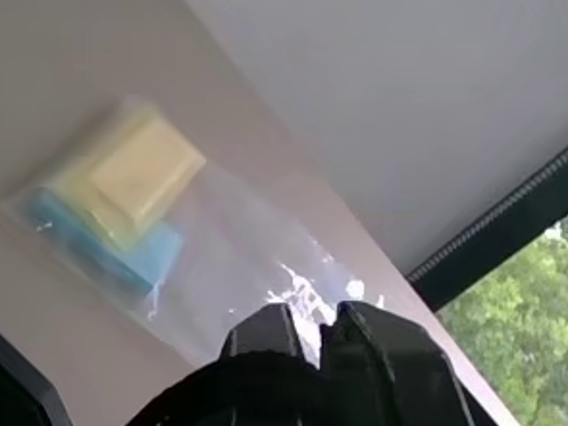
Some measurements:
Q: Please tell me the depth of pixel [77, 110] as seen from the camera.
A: Close to 0.46 meters.
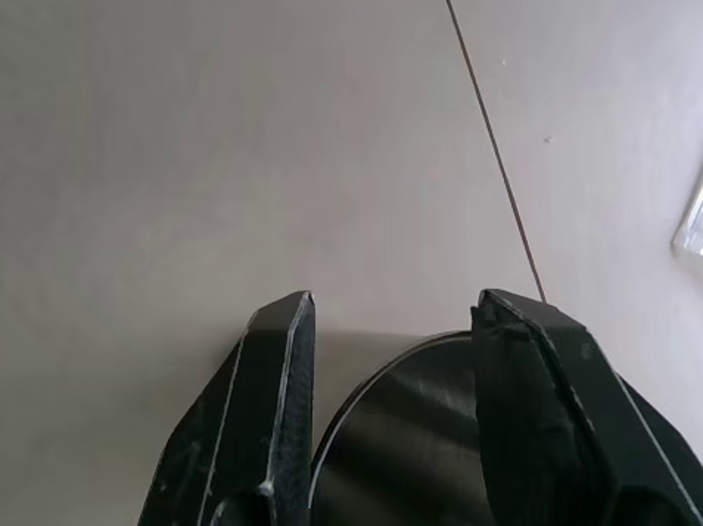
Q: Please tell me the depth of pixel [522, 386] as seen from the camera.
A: Close to 0.07 meters.
